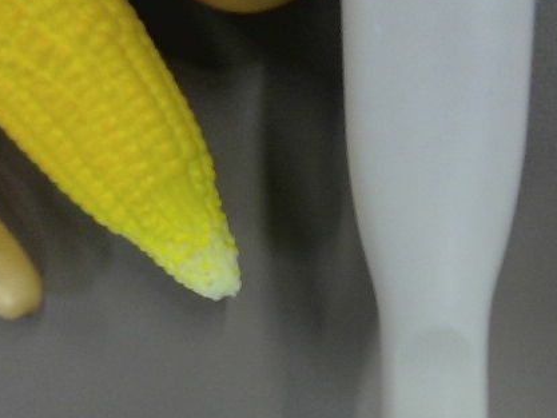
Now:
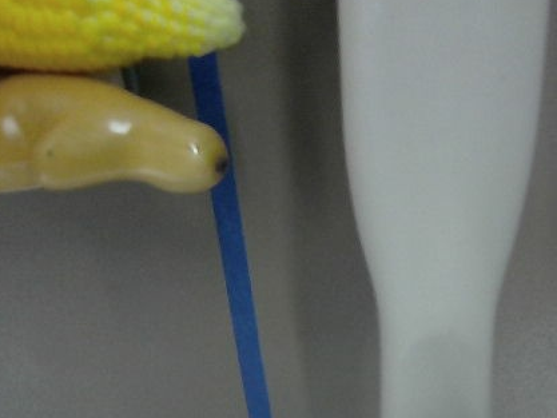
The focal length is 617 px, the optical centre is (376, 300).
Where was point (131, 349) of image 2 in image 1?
out of view
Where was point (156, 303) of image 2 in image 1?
out of view
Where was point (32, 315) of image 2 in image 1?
out of view
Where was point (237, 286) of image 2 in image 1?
out of view
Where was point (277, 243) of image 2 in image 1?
out of view
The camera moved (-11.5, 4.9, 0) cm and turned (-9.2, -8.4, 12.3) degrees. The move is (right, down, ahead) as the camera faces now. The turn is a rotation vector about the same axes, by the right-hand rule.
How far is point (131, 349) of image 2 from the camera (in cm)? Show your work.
In image 1: out of view, so can't triangulate
Depth ≈ 26.1 cm
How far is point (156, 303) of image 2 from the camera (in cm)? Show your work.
In image 1: out of view, so can't triangulate
Depth ≈ 25.2 cm
